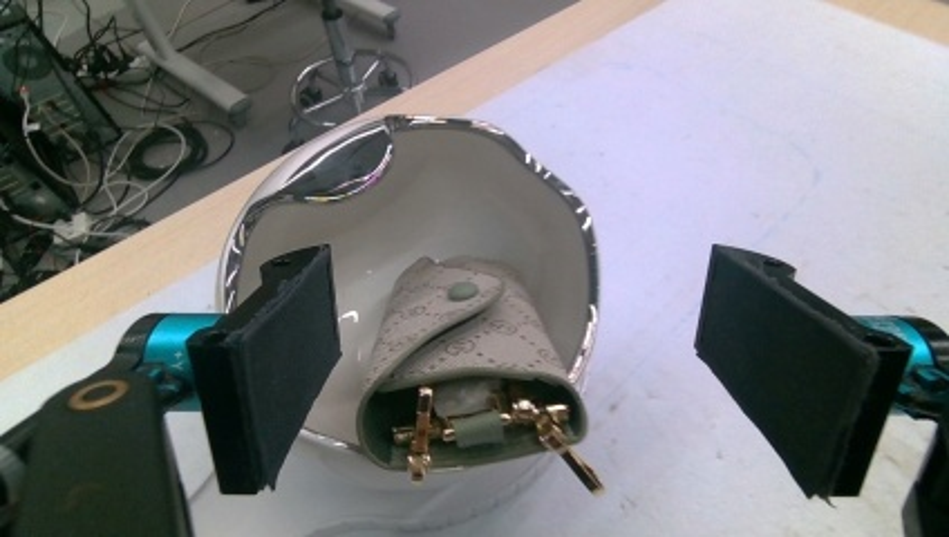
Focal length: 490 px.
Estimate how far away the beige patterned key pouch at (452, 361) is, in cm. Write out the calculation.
Physical span ≈ 5.4 cm
Edges: (365, 382), (548, 339)
Span in pixels = √((548 - 365)² + (382 - 339)²) = 188 px
Distance from the camera = focal length · physical span / span in pixels = 490 · 5.4 / 188 = 14.1 cm
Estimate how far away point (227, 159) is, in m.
1.25
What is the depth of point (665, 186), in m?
0.30
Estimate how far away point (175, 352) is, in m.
0.08
